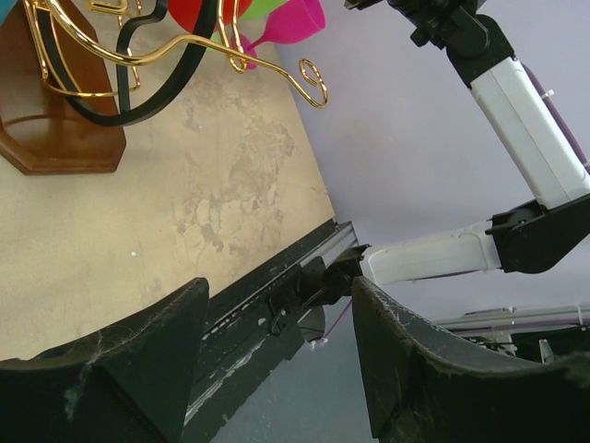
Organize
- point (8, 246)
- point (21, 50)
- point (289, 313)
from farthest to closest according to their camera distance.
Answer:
point (289, 313) → point (21, 50) → point (8, 246)

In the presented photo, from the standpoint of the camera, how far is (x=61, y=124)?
37.1cm

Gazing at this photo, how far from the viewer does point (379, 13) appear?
0.73 meters

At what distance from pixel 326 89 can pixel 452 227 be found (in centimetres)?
42.6

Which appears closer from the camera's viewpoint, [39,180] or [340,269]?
[39,180]

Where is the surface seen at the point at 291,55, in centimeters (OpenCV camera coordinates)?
(-1.9, -40.5, 85.6)

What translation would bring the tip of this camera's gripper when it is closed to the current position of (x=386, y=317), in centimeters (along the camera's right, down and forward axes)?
(3.2, 0.0, -5.1)

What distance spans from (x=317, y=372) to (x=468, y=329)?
1.265 feet

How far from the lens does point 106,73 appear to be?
17.05 inches

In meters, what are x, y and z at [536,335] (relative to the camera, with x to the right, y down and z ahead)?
(0.490, 0.229, 0.733)

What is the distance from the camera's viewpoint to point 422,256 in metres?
0.52

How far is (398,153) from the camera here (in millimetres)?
800

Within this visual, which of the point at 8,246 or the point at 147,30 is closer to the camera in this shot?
the point at 8,246

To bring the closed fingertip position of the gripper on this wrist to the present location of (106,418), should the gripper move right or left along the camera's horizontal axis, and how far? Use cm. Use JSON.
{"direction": "left", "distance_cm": 2.9}

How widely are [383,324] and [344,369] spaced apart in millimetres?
687

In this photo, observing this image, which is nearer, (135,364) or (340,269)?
(135,364)

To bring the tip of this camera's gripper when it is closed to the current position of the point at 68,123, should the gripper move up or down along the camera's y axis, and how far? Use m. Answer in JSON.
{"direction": "up", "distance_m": 0.133}

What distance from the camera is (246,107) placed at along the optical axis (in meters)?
0.68

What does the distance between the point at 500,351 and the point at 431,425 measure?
0.87 metres

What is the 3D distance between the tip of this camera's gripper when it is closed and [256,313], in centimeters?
43.6

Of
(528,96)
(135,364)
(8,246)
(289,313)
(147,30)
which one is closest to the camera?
(135,364)

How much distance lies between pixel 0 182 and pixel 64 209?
57mm

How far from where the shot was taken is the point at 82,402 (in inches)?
2.37

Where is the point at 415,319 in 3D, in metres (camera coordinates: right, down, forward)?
(0.031, 0.026, 0.096)

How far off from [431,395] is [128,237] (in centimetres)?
42.3

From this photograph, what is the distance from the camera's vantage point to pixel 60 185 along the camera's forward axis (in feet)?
1.22

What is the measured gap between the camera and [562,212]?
1.320ft
